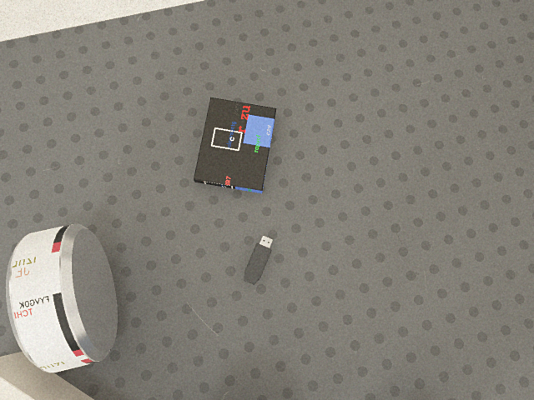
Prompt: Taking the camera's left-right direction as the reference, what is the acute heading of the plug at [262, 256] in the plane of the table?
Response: 67°

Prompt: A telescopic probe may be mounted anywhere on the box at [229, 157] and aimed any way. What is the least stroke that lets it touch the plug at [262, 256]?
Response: 32 millimeters

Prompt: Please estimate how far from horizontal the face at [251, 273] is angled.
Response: 5°

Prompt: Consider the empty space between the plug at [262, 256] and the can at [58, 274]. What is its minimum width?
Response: 89 millimeters

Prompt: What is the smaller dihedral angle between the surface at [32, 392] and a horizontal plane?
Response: 90°

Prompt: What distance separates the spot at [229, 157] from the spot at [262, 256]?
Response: 77 millimeters

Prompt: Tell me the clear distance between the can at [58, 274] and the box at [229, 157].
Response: 78 millimeters

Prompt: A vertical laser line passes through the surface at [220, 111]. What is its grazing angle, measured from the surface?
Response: 90°

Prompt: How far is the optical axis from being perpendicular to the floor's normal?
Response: 77°

